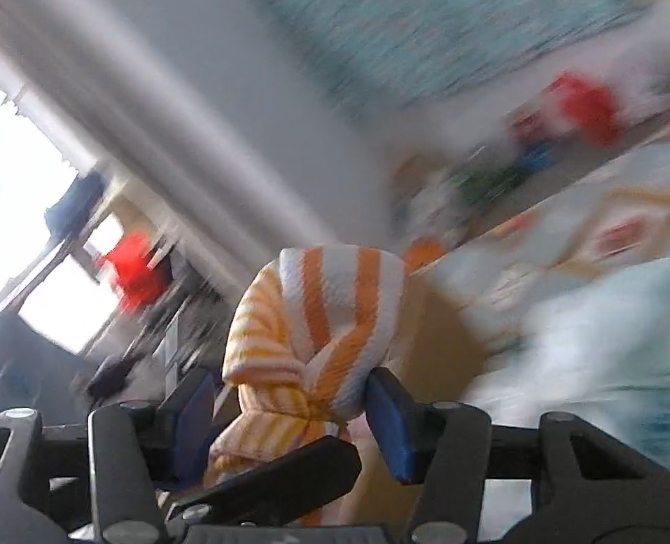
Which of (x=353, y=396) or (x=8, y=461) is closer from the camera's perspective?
(x=8, y=461)

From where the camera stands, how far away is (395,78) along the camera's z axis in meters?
1.747

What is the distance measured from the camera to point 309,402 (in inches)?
4.83

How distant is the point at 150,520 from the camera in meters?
0.058

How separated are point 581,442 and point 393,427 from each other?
0.121 feet

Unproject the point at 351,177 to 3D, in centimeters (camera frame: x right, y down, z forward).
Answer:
(6.3, -36.0, 197.5)

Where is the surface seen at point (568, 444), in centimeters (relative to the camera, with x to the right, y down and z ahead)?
(4.0, 2.9, 7.9)

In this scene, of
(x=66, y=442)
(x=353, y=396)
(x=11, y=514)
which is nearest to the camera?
(x=11, y=514)

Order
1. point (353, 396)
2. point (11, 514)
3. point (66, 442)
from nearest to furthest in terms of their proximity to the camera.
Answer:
point (11, 514) < point (66, 442) < point (353, 396)

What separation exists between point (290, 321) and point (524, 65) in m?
1.729

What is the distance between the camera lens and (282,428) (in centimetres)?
12.2

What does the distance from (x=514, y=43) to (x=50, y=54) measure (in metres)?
1.627

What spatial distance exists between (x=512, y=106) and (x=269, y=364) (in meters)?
1.777

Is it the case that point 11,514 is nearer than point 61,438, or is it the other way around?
point 11,514

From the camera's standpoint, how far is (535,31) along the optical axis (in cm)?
149.0

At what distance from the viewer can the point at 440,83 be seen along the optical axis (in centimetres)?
170.9

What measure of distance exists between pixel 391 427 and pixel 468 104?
5.901 ft

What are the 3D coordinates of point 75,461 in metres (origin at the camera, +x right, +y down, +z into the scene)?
(-0.044, 0.033, 0.078)

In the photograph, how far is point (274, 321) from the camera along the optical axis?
0.432 feet

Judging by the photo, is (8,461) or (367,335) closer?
(8,461)

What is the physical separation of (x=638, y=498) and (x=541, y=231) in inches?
21.22

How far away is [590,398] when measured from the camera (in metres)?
0.263

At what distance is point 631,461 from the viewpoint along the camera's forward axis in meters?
0.073
